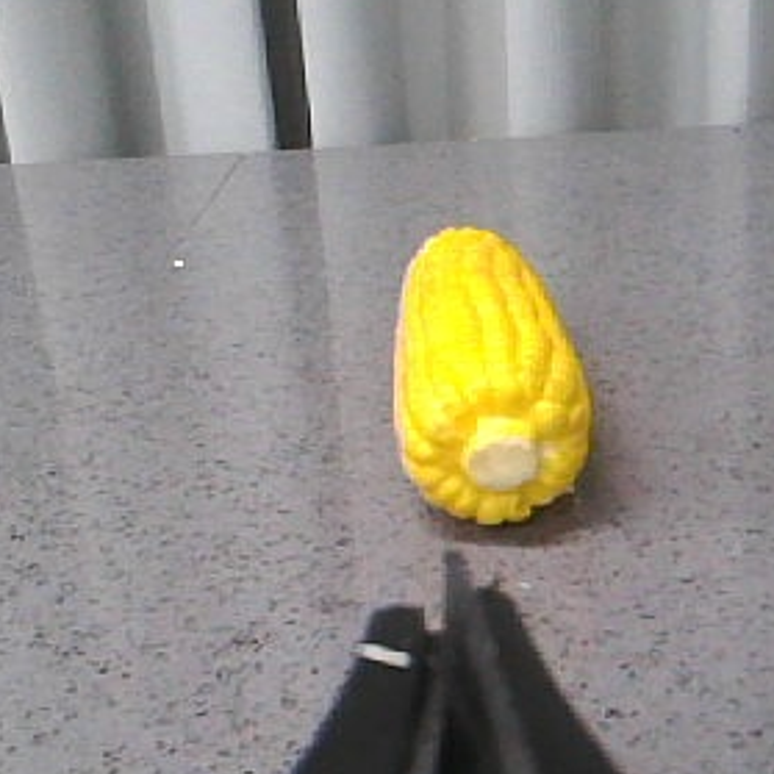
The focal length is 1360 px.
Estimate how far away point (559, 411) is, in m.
0.333
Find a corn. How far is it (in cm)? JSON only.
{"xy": [492, 384], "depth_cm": 33.6}
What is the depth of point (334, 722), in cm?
9.1
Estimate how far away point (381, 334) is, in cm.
49.2
